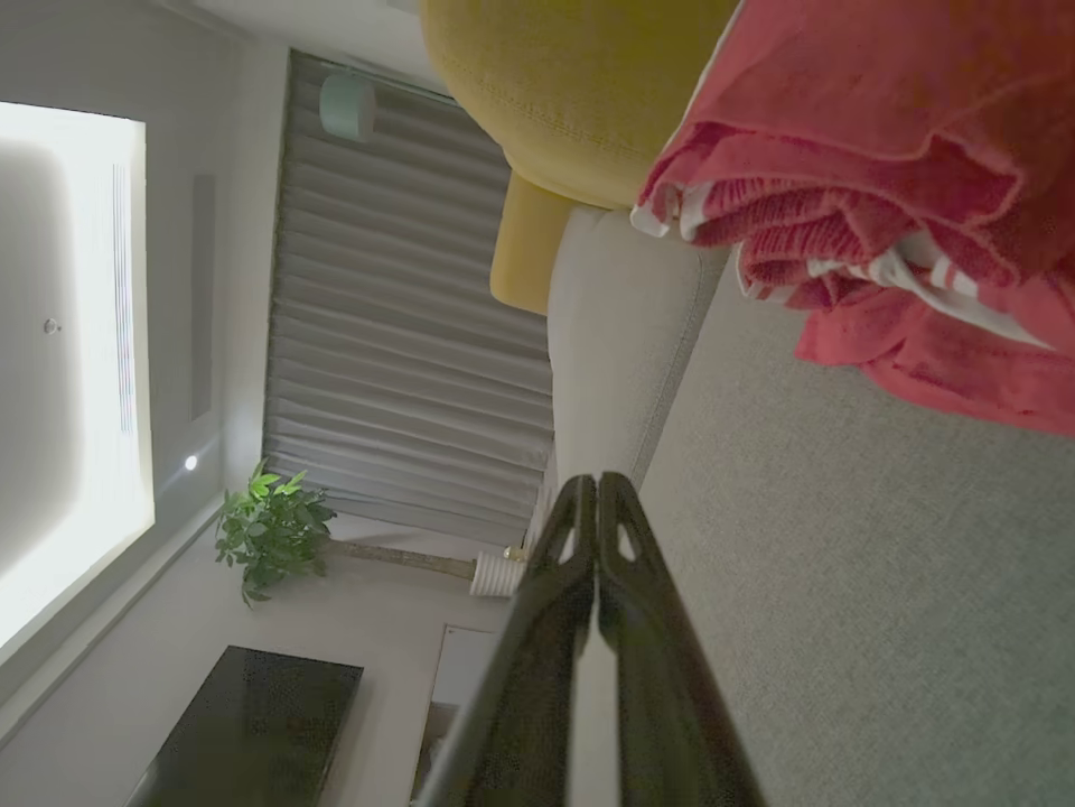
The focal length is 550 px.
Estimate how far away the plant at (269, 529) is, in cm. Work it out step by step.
Actual size ≈ 71.8 cm
Edge pixels: (217, 557), (322, 502)
Apparent size = √((322 − 217)² + (557 − 502)²) = 119 px
Distance from the camera = focal length × actual size ÷ apparent size = 550 × 71.8 ÷ 119 = 331.8 cm
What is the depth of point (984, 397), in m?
0.151
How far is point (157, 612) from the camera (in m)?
3.133
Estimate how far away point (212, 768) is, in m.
2.381
